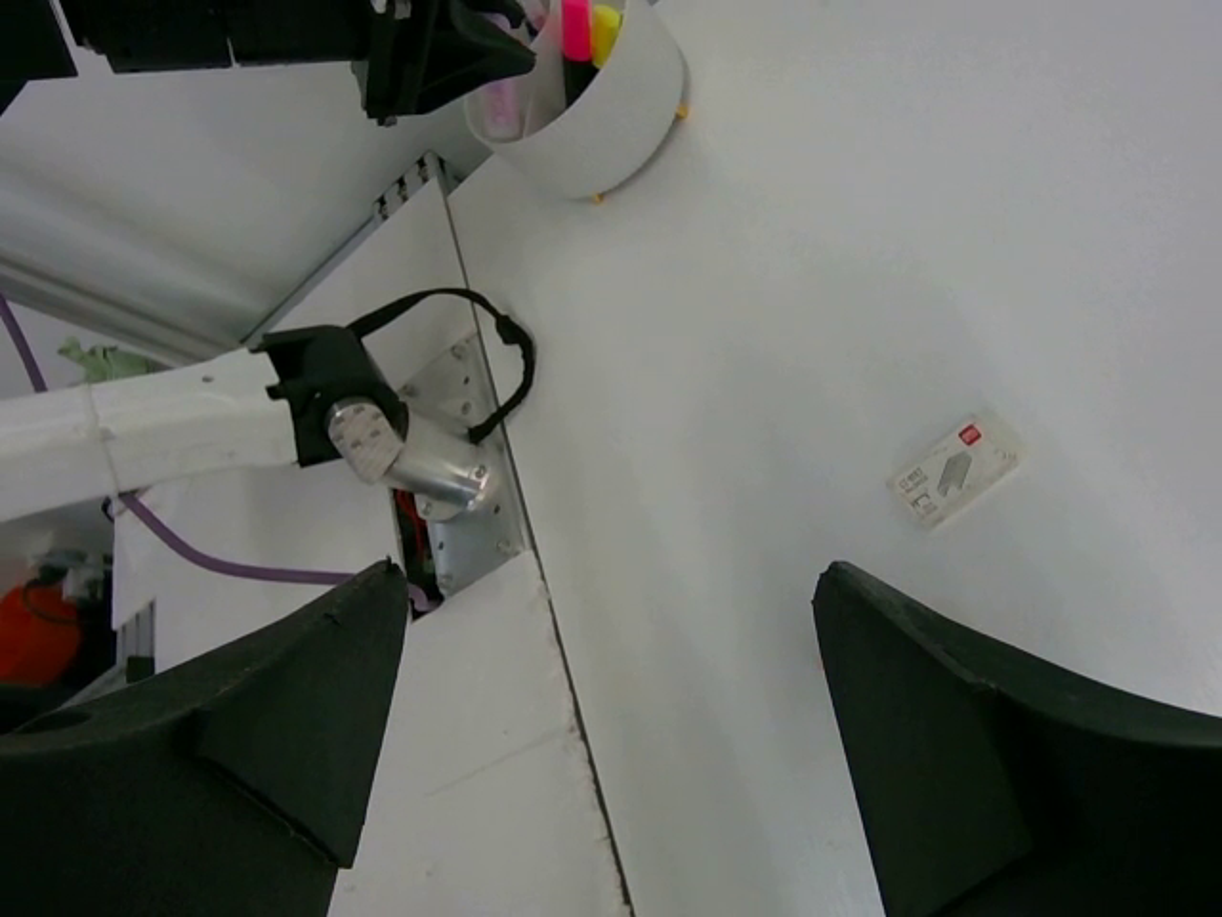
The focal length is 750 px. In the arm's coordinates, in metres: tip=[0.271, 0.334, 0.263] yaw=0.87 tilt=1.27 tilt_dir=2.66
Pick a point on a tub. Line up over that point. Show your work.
Tub: pixel (592, 106)
Where the gripper would land: (936, 668)
Offset right in the picture ≈ -0.142 m
Offset up in the picture ≈ 0.355 m
Picture right, in the arm's axes = (cos(yaw), sin(yaw)) = (cos(0.87), sin(0.87)) = (0.645, 0.764)
Picture up, in the arm's axes = (-sin(yaw), cos(yaw)) = (-0.764, 0.645)
Move = offset right × picture right + offset up × picture up = -0.142 × (0.645, 0.764) + 0.355 × (-0.764, 0.645) = (-0.363, 0.120) m
Goal = tip + move = (0.271, 0.334) + (-0.363, 0.120) = (-0.092, 0.454) m
Length of the move = √((-0.363)² + 0.120²) = 0.382 m
Lined up before moving (within 0.02 m)? 0.382 ≥ 0.02, so no
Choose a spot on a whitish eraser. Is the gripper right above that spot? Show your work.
Whitish eraser: pixel (953, 470)
Where the gripper would land: (936, 668)
Offset right in the picture ≈ 0.025 m
Offset up in the picture ≈ 0.092 m
Picture right, in the arm's axes = (cos(yaw), sin(yaw)) = (cos(0.87), sin(0.87)) = (0.645, 0.764)
Picture up, in the arm's axes = (-sin(yaw), cos(yaw)) = (-0.764, 0.645)
Move = offset right × picture right + offset up × picture up = 0.025 × (0.645, 0.764) + 0.092 × (-0.764, 0.645) = (-0.054, 0.078) m
Goal = tip + move = (0.271, 0.334) + (-0.054, 0.078) = (0.217, 0.412) m
Length of the move = √((-0.054)² + 0.078²) = 0.095 m
Lined up (within 0.02 m)? 0.095 ≥ 0.02, so no
